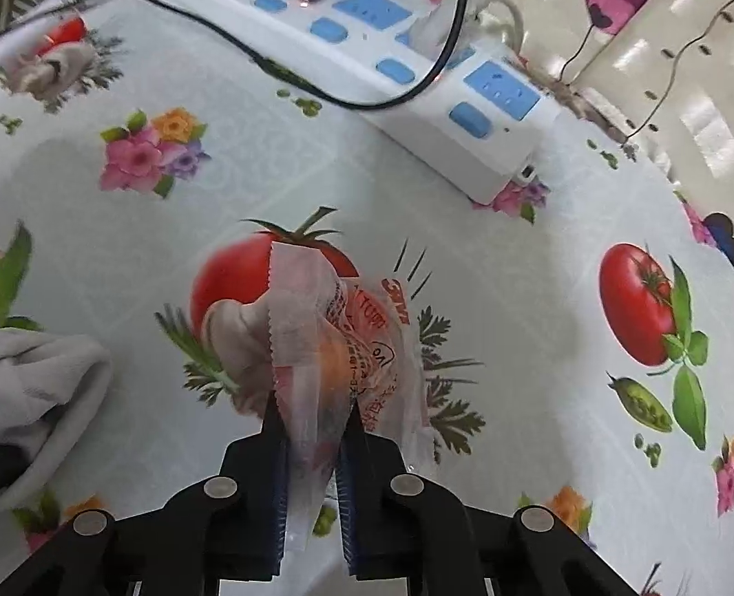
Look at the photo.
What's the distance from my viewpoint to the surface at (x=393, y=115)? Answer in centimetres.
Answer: In camera coordinates, the surface at (x=393, y=115) has a depth of 15.5 cm.
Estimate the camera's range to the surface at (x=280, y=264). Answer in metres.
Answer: The z-distance from the camera to the surface at (x=280, y=264) is 0.117 m.
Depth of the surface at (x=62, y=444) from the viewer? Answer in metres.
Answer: The estimated depth of the surface at (x=62, y=444) from the camera is 0.099 m.
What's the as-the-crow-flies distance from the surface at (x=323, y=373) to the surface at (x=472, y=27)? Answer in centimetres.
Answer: A straight line from the surface at (x=323, y=373) to the surface at (x=472, y=27) would be 19.0 cm long.
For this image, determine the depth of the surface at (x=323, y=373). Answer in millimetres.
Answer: The surface at (x=323, y=373) is at a depth of 103 mm.
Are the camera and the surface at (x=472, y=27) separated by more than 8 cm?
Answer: yes
